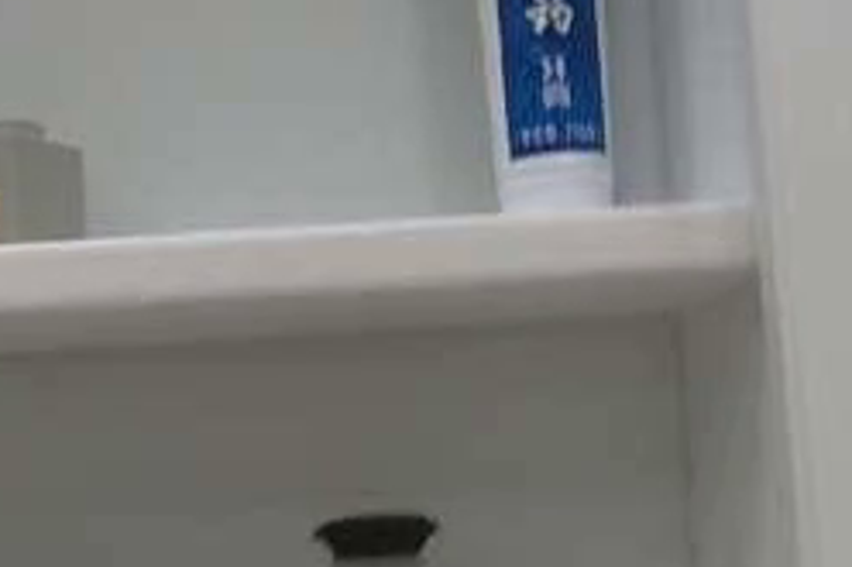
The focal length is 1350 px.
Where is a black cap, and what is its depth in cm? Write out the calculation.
Position in the image: (393, 534)
Opposite edges: (317, 536), (431, 536)
Apparent span = 431 − 317 = 114 px
True span ≈ 3.2 cm
Distance from the camera = focal length × true span / apparent span = 1350 × 3.2 / 114 = 37.9 cm
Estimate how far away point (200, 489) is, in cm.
42.7
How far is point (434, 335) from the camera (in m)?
0.428
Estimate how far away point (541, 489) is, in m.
0.426
